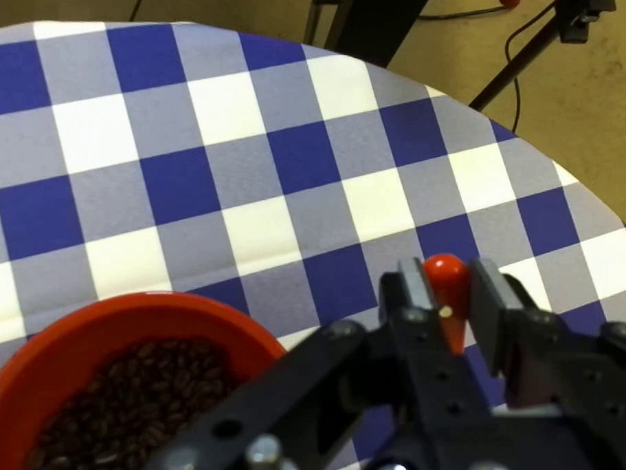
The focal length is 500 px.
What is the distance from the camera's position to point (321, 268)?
0.33 m

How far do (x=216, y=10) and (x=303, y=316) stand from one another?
1.01 metres

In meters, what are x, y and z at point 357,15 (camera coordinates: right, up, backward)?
(0.051, 0.246, -0.564)

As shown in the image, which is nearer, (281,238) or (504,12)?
(281,238)

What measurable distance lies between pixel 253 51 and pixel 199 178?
95 millimetres

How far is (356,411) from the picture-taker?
0.12m

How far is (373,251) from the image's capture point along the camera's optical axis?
1.092ft

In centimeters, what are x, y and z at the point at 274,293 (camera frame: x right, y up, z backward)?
(-2.4, -3.7, -31.8)

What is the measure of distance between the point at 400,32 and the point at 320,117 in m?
0.32

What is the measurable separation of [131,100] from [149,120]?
0.02 meters

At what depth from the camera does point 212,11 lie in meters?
1.14

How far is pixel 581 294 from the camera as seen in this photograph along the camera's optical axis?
0.35m

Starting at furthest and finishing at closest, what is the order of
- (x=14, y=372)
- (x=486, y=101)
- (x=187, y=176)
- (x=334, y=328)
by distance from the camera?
(x=486, y=101)
(x=187, y=176)
(x=14, y=372)
(x=334, y=328)

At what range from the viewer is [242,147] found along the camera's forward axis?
331mm

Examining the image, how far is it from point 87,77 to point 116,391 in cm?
19.0

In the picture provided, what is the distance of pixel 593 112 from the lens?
4.174 ft

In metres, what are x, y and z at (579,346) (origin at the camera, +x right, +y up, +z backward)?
(0.063, -0.026, -0.115)

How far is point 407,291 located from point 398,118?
229 mm

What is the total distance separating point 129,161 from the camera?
31.9cm

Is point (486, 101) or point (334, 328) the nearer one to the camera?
point (334, 328)

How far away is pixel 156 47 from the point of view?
1.092ft

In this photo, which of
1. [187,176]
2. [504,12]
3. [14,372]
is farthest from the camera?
[504,12]

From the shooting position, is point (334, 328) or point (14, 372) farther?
point (14, 372)
